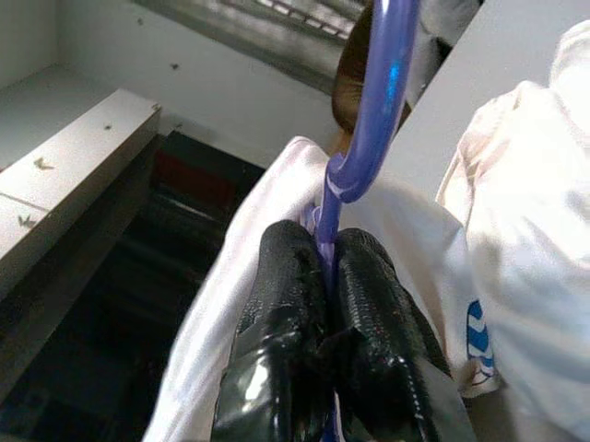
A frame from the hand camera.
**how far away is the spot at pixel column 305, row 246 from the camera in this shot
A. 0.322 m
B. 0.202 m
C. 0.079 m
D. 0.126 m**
C

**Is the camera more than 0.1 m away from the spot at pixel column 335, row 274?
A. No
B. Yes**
A

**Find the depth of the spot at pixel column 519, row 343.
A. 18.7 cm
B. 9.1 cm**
A

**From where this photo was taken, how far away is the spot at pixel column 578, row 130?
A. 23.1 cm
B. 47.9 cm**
A

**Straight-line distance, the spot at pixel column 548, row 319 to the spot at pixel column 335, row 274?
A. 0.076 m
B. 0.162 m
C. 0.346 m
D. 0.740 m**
B

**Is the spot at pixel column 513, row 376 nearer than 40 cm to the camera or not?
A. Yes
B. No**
A

